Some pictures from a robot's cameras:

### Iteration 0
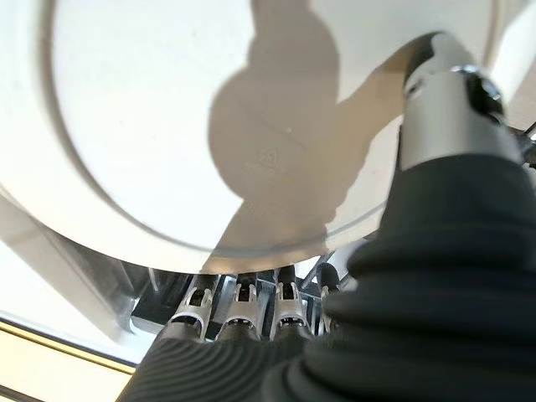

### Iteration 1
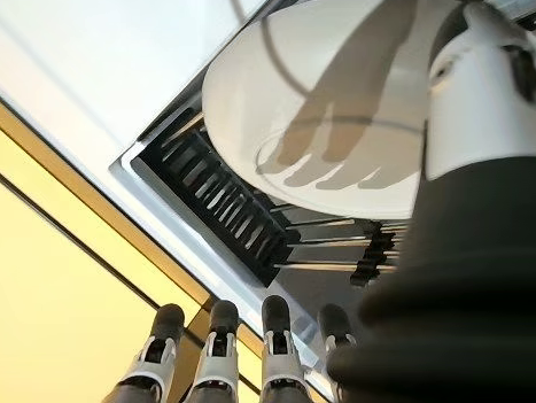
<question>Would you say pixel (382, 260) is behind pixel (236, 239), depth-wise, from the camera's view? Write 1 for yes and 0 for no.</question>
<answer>0</answer>
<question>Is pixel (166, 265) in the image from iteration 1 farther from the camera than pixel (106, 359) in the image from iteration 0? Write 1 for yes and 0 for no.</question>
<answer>1</answer>

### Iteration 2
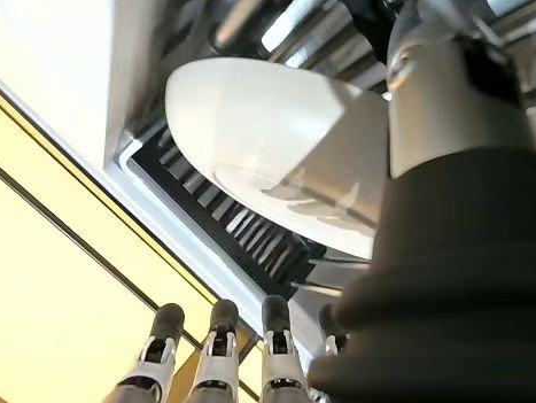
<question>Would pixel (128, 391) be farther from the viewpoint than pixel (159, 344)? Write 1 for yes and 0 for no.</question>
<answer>0</answer>
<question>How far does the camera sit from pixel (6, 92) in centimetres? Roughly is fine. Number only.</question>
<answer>36</answer>
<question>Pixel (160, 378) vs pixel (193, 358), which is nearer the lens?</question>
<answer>pixel (160, 378)</answer>
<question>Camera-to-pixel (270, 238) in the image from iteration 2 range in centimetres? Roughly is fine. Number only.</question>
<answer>36</answer>
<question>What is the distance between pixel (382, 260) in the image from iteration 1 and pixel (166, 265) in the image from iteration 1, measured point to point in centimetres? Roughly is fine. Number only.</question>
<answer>30</answer>
